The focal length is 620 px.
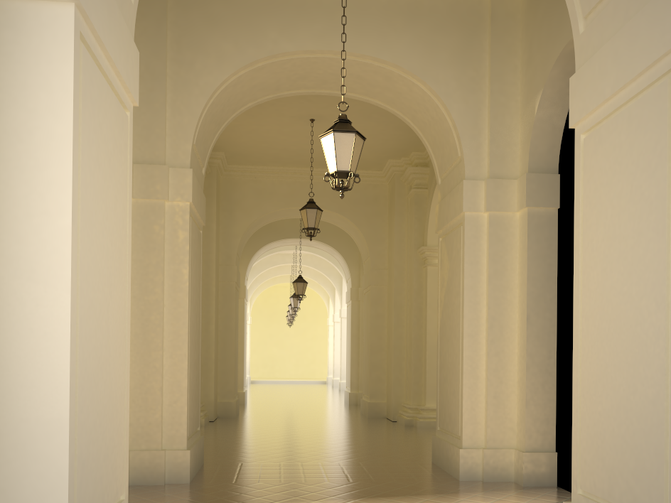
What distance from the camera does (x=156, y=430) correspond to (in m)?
7.55

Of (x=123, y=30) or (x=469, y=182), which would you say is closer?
(x=123, y=30)

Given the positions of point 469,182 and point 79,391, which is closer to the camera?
point 79,391

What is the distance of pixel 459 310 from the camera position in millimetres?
8460

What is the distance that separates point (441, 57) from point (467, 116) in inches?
33.5

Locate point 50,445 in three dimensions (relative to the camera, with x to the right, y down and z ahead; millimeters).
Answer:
(-1576, 1064, 3325)

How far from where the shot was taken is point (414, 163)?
15.8 metres

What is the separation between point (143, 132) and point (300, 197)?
9004 mm

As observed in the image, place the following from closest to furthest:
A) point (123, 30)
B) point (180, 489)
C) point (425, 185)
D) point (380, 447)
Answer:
point (123, 30), point (180, 489), point (380, 447), point (425, 185)

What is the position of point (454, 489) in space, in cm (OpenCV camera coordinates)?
(147, 290, 727)

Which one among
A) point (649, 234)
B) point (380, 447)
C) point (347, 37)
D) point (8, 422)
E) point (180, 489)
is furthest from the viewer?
point (380, 447)

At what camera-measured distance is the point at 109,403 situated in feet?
13.7

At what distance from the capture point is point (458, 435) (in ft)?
27.2

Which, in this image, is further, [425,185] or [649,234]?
[425,185]

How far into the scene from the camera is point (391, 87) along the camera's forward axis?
30.7 feet

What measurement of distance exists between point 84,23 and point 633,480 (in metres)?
4.55

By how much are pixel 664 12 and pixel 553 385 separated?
4840 mm

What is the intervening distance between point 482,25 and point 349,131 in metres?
3.41

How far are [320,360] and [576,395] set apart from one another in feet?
126

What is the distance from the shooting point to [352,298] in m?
21.2

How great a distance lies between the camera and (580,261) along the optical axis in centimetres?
515

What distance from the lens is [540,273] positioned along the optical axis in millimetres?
8027

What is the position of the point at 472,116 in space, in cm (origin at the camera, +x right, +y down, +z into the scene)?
(183, -178, 871)
